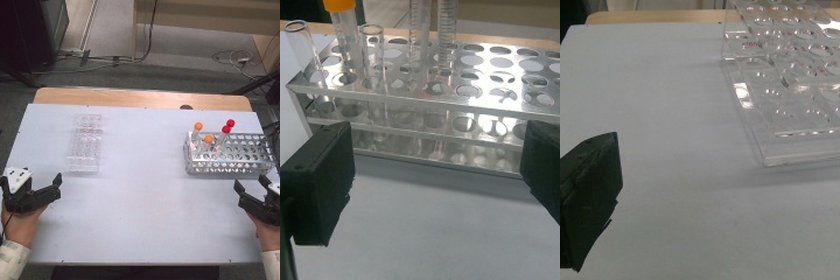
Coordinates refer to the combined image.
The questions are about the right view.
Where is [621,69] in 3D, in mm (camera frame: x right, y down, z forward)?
(-83, -75, 270)

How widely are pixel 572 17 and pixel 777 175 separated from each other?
1.307 metres

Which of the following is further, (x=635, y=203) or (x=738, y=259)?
(x=635, y=203)

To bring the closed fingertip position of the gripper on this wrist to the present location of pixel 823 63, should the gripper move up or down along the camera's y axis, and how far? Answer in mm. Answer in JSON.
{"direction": "up", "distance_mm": 50}

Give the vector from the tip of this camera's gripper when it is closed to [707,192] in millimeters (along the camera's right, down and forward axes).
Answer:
(-7, 33, 59)

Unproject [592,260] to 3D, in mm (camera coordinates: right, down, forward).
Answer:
(-59, 66, 139)

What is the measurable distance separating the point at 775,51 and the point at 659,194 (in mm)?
122

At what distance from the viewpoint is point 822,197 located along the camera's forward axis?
17.0 centimetres

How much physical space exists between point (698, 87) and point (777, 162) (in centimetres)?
11.2

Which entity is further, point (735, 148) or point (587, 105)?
point (587, 105)

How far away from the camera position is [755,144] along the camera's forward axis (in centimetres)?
20.2

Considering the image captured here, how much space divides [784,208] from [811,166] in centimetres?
4.5

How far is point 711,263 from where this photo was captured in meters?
0.139

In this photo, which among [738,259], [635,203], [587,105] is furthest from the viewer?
[587,105]

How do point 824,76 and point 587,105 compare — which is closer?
point 824,76

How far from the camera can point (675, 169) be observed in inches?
7.17

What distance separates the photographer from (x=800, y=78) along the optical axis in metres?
0.138

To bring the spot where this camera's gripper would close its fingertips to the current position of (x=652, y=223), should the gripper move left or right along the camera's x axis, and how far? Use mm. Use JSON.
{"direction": "left", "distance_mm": 41}

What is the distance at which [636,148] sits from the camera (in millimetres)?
195

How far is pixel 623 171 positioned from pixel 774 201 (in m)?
0.106

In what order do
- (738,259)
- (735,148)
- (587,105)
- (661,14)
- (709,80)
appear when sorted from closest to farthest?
(738,259) < (735,148) < (587,105) < (709,80) < (661,14)

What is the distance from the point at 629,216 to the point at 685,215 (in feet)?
0.113

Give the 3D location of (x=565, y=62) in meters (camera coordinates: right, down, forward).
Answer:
(-0.146, -0.084, 0.276)

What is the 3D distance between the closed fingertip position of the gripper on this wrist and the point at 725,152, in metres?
0.085

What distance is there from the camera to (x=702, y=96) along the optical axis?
9.56 inches

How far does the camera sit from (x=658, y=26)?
1.131 ft

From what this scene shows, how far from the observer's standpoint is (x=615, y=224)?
0.153m
